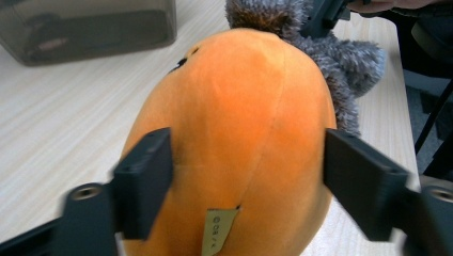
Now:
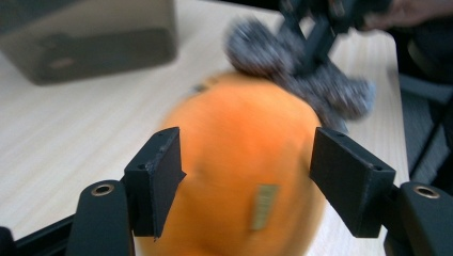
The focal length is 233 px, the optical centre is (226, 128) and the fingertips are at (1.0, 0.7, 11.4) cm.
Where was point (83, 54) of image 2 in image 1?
[77, 35]
